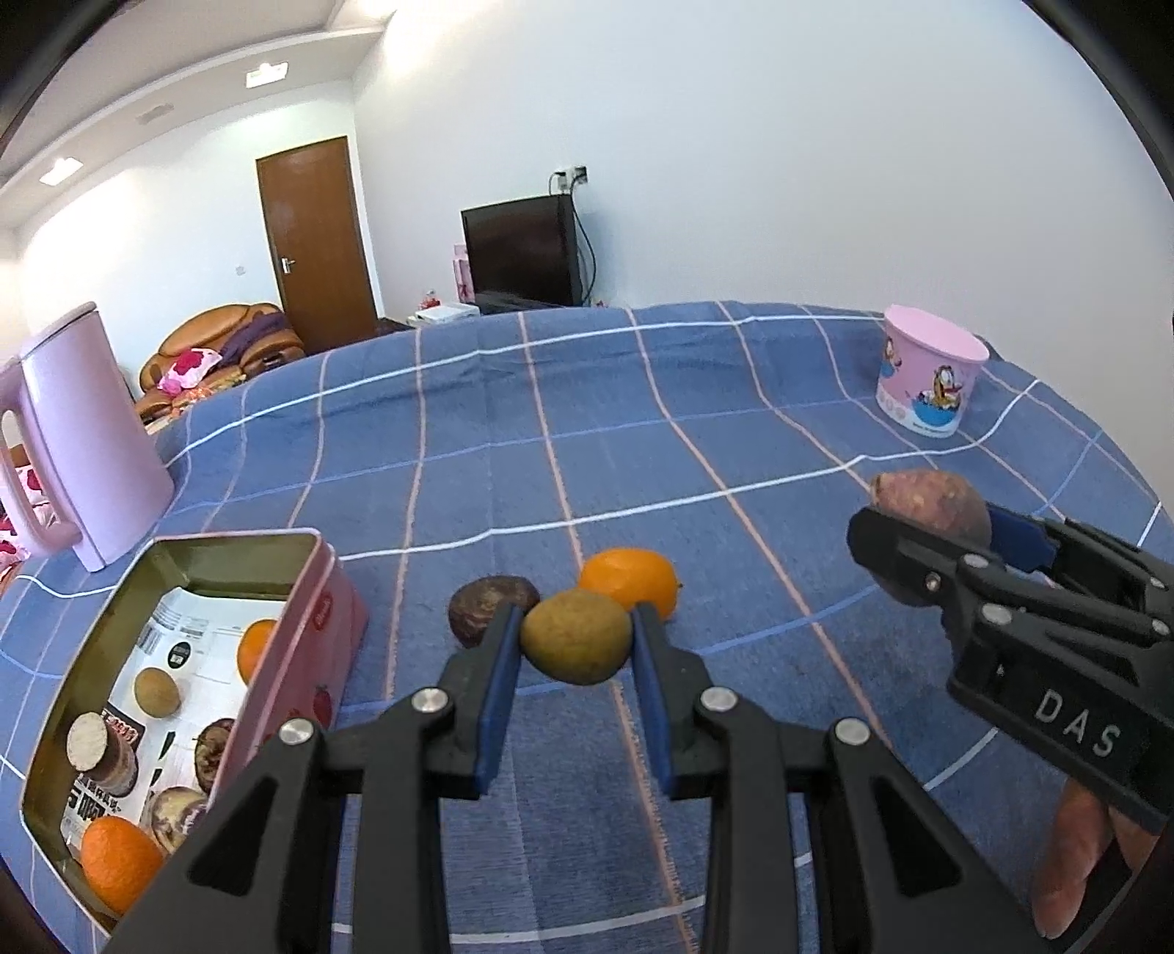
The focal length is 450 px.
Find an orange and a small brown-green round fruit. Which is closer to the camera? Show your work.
Orange: at (629, 574), depth ≈ 16.4 cm
Small brown-green round fruit: at (577, 637), depth ≈ 10.4 cm
Compare the depths: 10.4 < 16.4
Answer: small brown-green round fruit
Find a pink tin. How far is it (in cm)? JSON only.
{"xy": [931, 359], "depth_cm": 24.7}
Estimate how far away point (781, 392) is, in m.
0.337
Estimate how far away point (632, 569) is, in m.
0.166
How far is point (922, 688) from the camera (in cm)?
12.9
